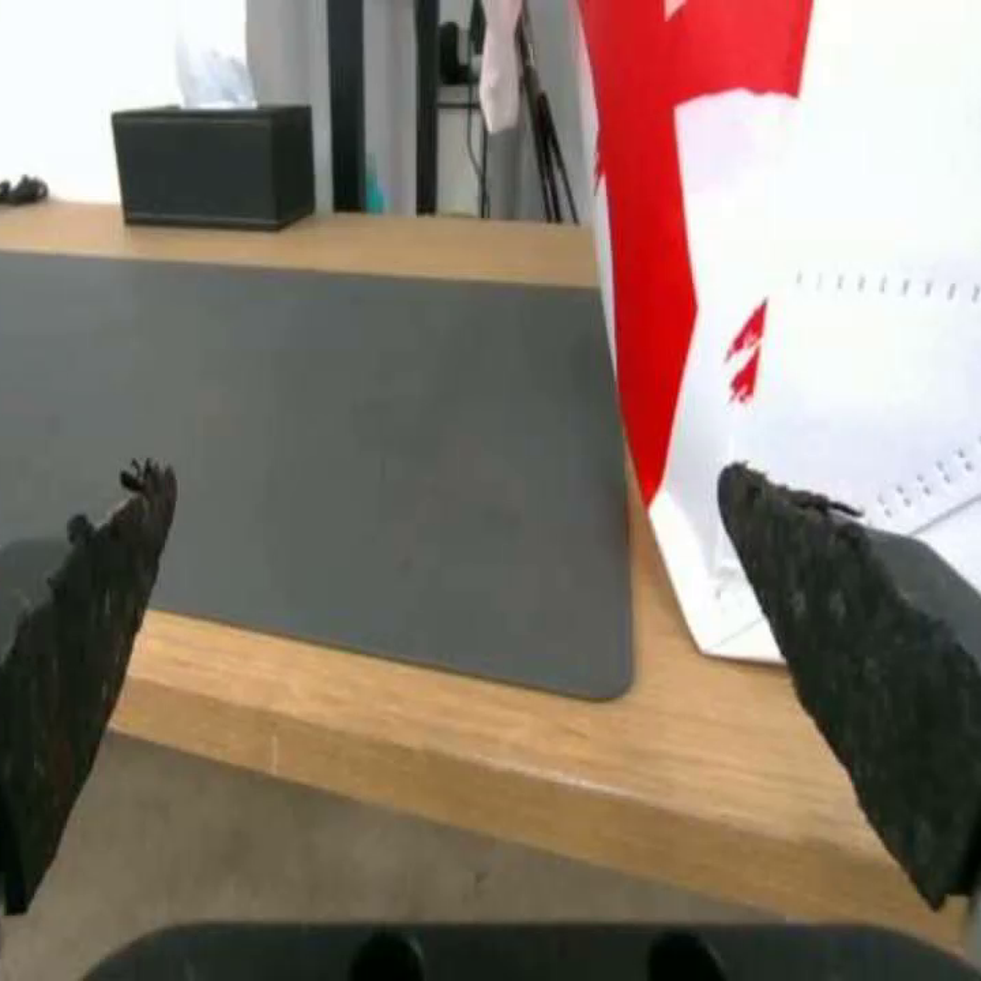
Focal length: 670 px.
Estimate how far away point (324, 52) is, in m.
1.04
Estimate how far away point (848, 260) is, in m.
0.20
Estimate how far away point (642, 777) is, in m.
0.20
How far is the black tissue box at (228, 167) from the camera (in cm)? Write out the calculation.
True size: about 22.8 cm
Edges: (118, 170), (312, 166)
Size in pixels = sqrt((312 - 118)^2 + (170 - 166)^2) = 194 px
Distance = focal length * true size / size in pixels = 670 * 22.8 / 194 = 78.7 cm
